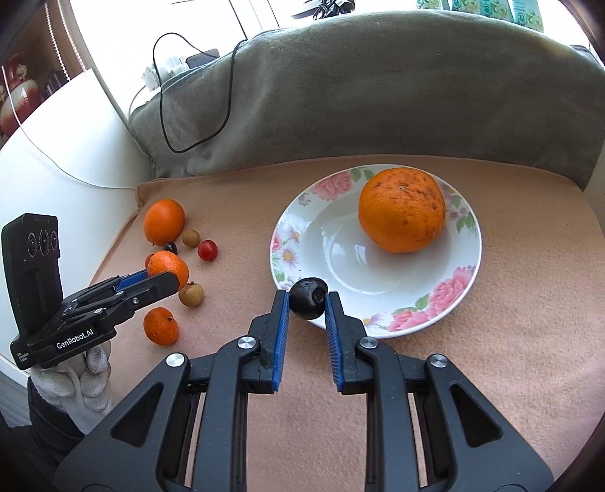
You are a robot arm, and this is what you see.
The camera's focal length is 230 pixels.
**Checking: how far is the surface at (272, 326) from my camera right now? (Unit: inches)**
about 3.5 in

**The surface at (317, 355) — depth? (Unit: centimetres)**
about 16.2 cm

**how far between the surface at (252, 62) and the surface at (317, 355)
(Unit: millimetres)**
about 311 mm

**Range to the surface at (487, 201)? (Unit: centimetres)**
about 18.7 cm

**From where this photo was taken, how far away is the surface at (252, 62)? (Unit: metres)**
about 0.213 m

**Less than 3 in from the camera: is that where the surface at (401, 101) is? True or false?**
false

